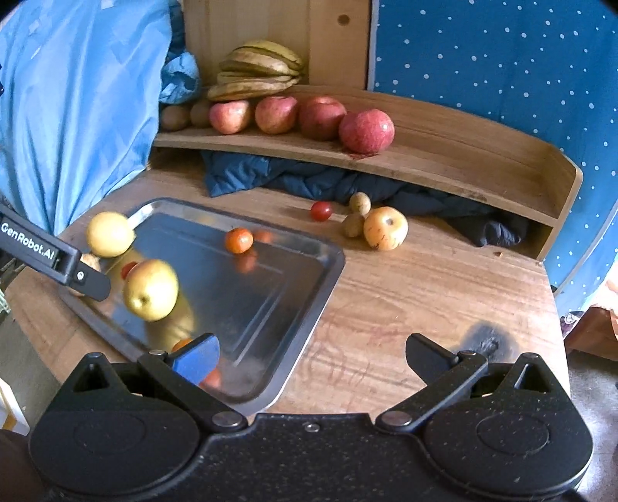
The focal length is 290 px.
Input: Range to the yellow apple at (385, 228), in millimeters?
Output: 281 millimeters
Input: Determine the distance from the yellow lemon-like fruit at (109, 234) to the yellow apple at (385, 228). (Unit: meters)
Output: 0.302 meters
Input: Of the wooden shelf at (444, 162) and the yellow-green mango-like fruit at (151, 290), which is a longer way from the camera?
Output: the wooden shelf
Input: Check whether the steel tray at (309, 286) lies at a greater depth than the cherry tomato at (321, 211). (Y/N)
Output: N
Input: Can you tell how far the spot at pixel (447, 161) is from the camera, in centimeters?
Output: 33.2 centimeters
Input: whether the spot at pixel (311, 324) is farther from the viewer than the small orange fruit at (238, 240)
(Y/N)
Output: N
